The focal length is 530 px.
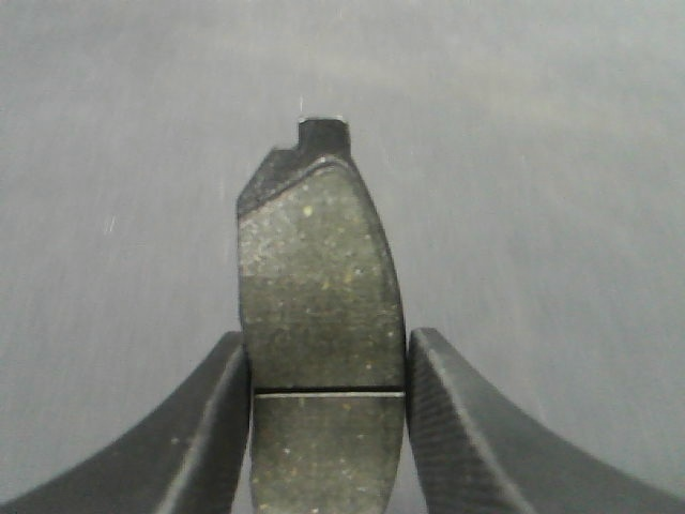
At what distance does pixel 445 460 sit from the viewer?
0.070 meters

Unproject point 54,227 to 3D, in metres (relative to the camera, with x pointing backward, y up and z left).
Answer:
(-0.338, 0.004, 0.175)

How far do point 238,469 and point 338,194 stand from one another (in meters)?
0.058

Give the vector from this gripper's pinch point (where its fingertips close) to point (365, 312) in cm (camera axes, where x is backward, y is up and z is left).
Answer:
(0.9, 1.3, -0.7)

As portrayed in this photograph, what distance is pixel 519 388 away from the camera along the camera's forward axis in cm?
29.3

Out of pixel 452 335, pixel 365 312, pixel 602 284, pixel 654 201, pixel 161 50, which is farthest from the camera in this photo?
pixel 161 50

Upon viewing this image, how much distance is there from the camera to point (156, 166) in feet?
1.219

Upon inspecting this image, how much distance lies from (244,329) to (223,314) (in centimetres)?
20.7

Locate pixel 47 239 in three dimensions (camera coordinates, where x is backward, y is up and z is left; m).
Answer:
(-0.334, -0.004, 0.177)

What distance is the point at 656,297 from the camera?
0.339m

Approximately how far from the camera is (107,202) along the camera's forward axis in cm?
35.1

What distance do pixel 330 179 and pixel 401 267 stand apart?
22.9 centimetres

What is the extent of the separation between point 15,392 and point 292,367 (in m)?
0.246

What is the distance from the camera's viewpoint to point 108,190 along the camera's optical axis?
0.357 m

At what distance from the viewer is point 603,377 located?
0.302 meters

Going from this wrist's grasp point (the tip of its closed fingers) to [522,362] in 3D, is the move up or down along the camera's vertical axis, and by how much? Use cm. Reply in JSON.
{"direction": "down", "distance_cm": 4.4}

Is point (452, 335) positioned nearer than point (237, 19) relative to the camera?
Yes

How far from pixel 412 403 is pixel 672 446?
247mm

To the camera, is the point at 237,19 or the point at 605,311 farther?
the point at 237,19

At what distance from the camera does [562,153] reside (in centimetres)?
41.0

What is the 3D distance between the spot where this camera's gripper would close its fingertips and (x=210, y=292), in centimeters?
21.3

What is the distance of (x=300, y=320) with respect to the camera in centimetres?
11.1

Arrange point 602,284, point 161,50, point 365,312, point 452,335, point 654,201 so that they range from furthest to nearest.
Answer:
point 161,50
point 654,201
point 602,284
point 452,335
point 365,312

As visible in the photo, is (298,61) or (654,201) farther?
(298,61)

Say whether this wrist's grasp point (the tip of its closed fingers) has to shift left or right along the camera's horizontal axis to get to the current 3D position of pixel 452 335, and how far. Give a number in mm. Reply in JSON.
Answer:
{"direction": "right", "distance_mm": 71}

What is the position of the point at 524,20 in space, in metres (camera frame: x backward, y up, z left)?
(-0.496, 0.198, -0.182)

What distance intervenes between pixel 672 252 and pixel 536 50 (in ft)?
0.700
